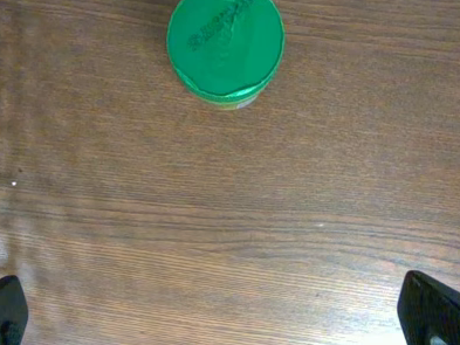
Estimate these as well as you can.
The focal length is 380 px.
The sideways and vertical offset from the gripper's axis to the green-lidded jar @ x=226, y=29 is 0.3 inches to the right and 1.8 inches up.
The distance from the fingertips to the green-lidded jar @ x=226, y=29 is 6.2 inches.
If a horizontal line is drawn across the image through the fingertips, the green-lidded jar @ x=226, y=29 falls above it.
